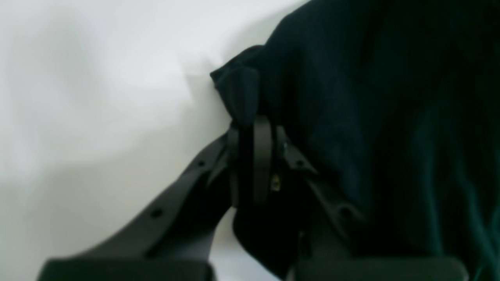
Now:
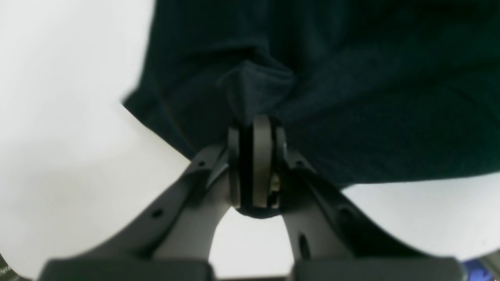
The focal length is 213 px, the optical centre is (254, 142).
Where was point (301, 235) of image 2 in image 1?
on the gripper
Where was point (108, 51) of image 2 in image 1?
out of view
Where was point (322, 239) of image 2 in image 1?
on the gripper
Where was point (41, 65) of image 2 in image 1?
out of view
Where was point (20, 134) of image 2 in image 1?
out of view
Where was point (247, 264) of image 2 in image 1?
out of view
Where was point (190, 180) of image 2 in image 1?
on the gripper
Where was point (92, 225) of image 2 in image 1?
out of view
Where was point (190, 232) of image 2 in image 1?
on the gripper
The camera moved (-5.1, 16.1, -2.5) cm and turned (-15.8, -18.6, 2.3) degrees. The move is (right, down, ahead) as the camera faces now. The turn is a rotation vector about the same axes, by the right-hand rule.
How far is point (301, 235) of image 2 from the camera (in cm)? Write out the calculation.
Same point in image 1: it moves with the camera, so can't triangulate
Depth by eye: about 7.9 cm
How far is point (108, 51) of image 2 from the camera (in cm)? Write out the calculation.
Same point in image 1: out of view, so can't triangulate
Depth by eye: about 18.6 cm
